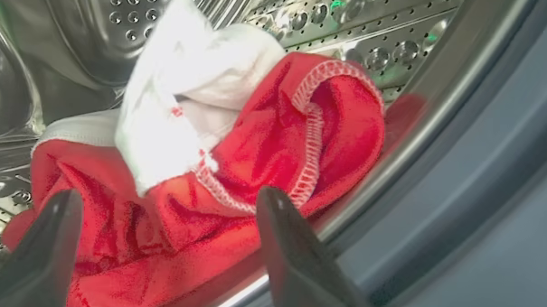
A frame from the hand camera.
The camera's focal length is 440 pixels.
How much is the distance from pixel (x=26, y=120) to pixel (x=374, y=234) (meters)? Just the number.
0.346
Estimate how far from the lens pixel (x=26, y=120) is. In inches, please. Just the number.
14.4
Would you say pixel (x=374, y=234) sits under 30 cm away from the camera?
Yes
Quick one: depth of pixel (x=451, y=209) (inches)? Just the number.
4.9
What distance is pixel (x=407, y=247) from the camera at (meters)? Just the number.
0.128
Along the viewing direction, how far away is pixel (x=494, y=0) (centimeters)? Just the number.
12.7
